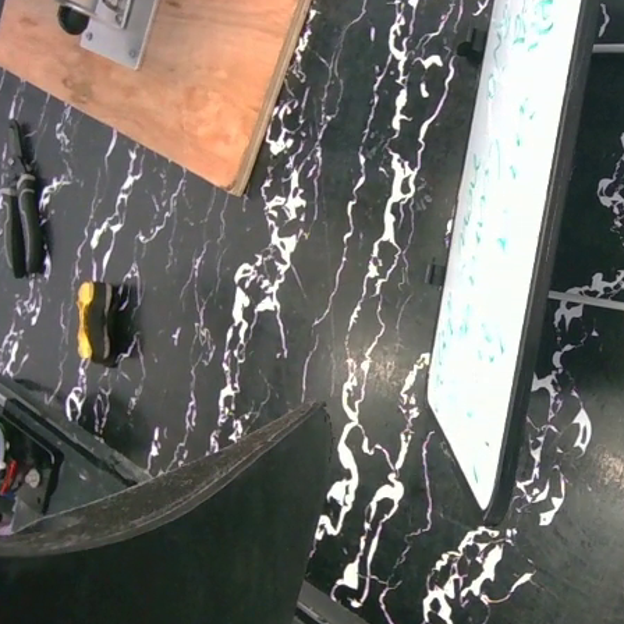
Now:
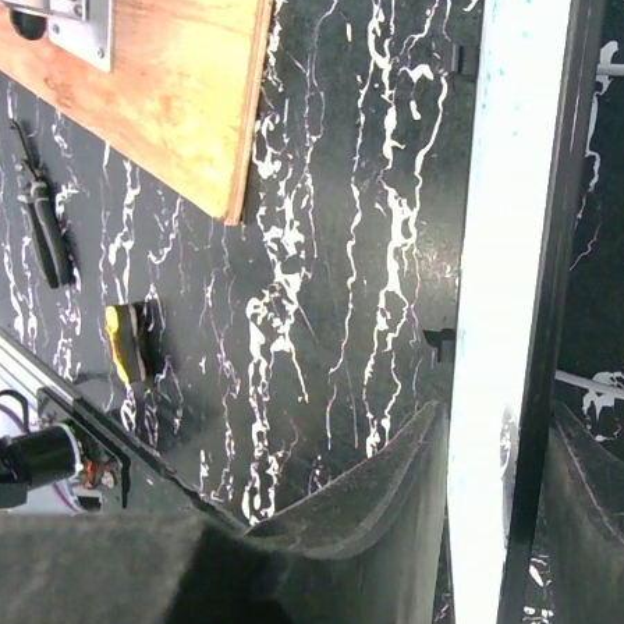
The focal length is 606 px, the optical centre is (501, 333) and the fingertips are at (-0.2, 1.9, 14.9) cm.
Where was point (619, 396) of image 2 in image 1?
[588, 303]
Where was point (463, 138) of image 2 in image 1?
[463, 108]
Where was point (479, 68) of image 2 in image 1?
[485, 48]
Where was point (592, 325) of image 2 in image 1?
[566, 248]
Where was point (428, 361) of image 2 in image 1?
[414, 298]
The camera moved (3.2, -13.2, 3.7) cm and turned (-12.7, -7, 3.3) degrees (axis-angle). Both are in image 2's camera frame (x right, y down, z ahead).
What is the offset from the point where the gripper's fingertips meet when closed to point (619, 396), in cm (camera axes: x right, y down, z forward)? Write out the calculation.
Match in image 1: (588, 303)
Lens distortion: small
With the camera's turn undone = (588, 303) rotated by (12.7, 7, -3.3) degrees = (664, 154)
Parallax in y = 154 − 396 = -242 px
Pixels from centre = 154 − 333 = -179 px
Depth = (focal length × move down − pixels from centre × move ahead) / parallax = (606 × (-13.2) − (-179) × 3.7) / (-242) = (-7999.2 − (-662.3)) / (-242) = -7336.9 / (-242) = 30.3 cm
Right of the camera = (x − centre x) × depth / focal length = (619 − 501) × 30.3 / 606 = 5.9 cm
Down from the camera = (y − centre y) × depth / focal length = (396 − 333) × 30.3 / 606 = 3.2 cm
From the fingertips = (right, down, depth) − fingertips = (5.9, 3.2, 30.3) − (-0.2, 1.9, 14.9) = (6.1, 1.3, 15.4) cm
Between the fingers? no
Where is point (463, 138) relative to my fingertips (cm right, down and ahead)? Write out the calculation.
Match in image 1: (463, 108)
Lens distortion: small
With the camera's turn undone = (463, 108) rotated by (12.7, 7, -3.3) degrees = (519, -60)
Parallax in y = -60 − 138 = -198 px
Pixels from centre = -60 − 333 = -393 px
Depth = (focal length × move down − pixels from centre × move ahead) / parallax = (606 × (-13.2) − (-393) × 3.7) / (-198) = (-7999.2 − (-1454.1)) / (-198) = -6545.1 / (-198) = 33.1 cm
Right of the camera = (x − centre x) × depth / focal length = (463 − 501) × 33.1 / 606 = -2.1 cm
Down from the camera = (y − centre y) × depth / focal length = (138 − 333) × 33.1 / 606 = -10.7 cm
From the fingertips = (right, down, depth) − fingertips = (-2.1, -10.7, 33.1) − (-0.2, 1.9, 14.9) = (-1.9, -12.6, 18.2) cm
Between the fingers? no
